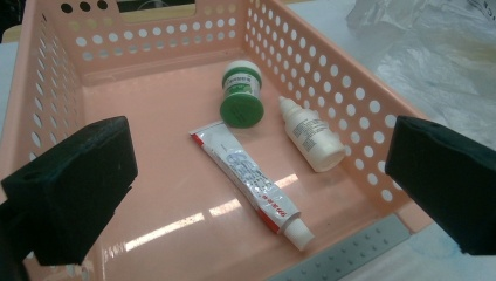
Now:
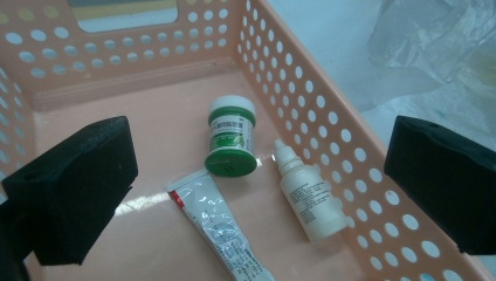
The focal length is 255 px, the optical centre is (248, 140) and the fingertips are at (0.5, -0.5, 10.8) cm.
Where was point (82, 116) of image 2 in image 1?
[120, 90]
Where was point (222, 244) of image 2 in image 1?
[236, 166]
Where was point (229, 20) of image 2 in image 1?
[237, 14]
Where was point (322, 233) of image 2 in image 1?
[321, 155]
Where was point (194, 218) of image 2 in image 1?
[212, 150]
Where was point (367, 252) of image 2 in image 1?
[364, 171]
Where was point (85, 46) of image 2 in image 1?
[124, 34]
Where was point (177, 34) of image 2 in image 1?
[195, 26]
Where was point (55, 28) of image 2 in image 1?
[103, 17]
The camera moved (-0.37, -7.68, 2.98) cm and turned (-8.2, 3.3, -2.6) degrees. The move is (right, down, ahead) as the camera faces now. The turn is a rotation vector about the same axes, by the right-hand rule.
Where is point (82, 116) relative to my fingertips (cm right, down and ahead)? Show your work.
In image 1: (120, 90)
Lens distortion: small
Corrected for the turn = (120, 90) rotated by (8.2, -3.3, 2.6) degrees = (99, 42)
Shift in y = 42 - 116 = -74 px
Pixels from centre = 42 - 140 = -98 px
Depth = (focal length * move down - pixels from centre * move ahead) / shift = (255 * (-7.68) - (-98) * 2.98) / (-74) = (-1958.4 - (-292.04)) / (-74) = -1666.36 / (-74) = 22.5 cm
Right of the camera ~ -14.8 cm
Down from the camera ~ -2.2 cm
From the fingertips = (right, down, depth) - fingertips = (-14.8, -2.2, 22.5) - (0.5, -0.5, 10.8) = (-15.3, -1.7, 11.7) cm
Between the fingers? no
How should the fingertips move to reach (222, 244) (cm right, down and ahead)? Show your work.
In image 1: (236, 166)
Lens distortion: small
Corrected for the turn = (236, 166) rotated by (8.2, -3.3, 2.6) degrees = (221, 129)
Shift in y = 129 - 244 = -115 px
Pixels from centre = 129 - 140 = -11 px
Depth = (focal length * move down - pixels from centre * move ahead) / shift = (255 * (-7.68) - (-11) * 2.98) / (-115) = (-1958.4 - (-32.78)) / (-115) = -1925.62 / (-115) = 16.7 cm
Right of the camera = (x - centre x) * depth / focal length = (222 - 248) * 16.7 / 255 = -1.7 cm
Down from the camera = (y - centre y) * depth / focal length = (244 - 140) * 16.7 / 255 = 6.8 cm
From the fingertips = (right, down, depth) - fingertips = (-1.7, 6.8, 16.7) - (0.5, -0.5, 10.8) = (-2.2, 7.3, 5.9) cm
Between the fingers? no
